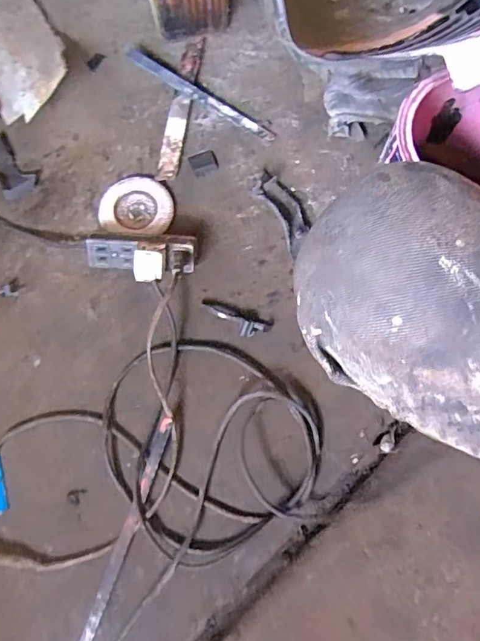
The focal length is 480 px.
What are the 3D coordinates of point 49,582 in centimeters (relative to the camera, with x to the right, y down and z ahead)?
(-20.1, 27.4, 53.3)

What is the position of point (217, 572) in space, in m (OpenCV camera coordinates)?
(-0.023, 0.265, 0.529)

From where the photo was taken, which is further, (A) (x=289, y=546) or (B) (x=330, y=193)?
(B) (x=330, y=193)

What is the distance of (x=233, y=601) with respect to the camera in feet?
1.757

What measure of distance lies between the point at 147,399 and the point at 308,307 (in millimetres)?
358

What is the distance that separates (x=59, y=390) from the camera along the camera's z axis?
1.874 ft

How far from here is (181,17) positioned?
0.619m

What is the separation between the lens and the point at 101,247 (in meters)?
0.567

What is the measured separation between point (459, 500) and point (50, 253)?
0.563 metres

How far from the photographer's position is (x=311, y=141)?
630mm

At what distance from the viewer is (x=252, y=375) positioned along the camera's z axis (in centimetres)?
56.7

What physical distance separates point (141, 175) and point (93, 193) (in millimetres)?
67

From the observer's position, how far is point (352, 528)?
537 millimetres

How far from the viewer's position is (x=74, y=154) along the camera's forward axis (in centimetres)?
62.5

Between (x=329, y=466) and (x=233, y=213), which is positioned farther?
(x=233, y=213)

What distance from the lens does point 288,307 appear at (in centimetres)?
58.2

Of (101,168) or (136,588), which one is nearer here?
(136,588)

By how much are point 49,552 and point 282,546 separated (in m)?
0.250

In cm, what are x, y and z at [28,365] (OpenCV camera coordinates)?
(-24.9, 5.0, 57.9)

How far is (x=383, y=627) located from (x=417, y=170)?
497 mm

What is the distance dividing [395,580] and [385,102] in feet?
1.849
